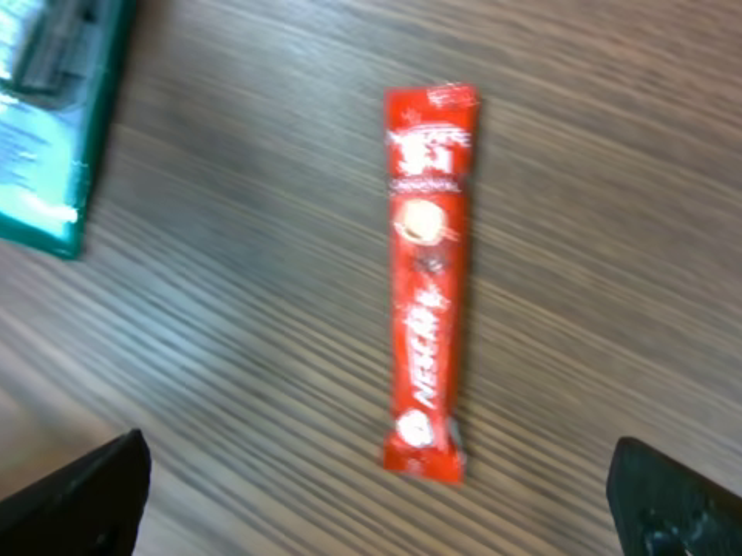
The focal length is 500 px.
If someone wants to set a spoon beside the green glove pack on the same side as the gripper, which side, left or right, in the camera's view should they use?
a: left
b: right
b

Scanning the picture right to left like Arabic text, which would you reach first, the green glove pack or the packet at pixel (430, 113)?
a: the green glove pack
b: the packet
b

